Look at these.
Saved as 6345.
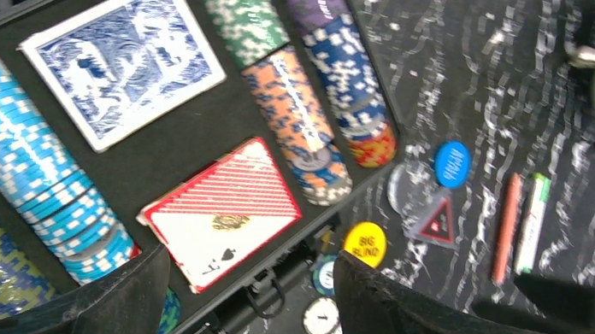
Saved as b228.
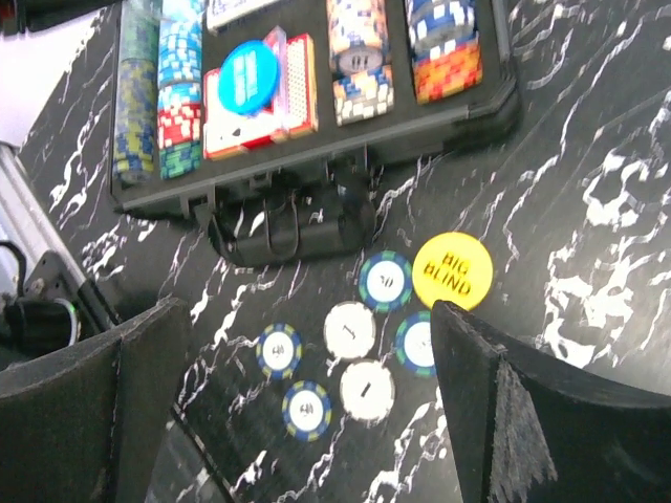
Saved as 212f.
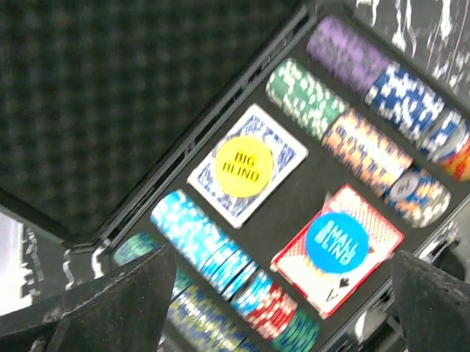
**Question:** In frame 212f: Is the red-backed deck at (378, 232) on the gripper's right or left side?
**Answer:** Right.

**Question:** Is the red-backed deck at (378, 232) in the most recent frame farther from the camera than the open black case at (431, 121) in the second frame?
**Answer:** Yep.

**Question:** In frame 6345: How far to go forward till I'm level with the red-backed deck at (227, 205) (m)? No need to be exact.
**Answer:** Around 0.07 m.

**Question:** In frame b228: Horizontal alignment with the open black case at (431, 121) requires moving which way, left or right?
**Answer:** Right.

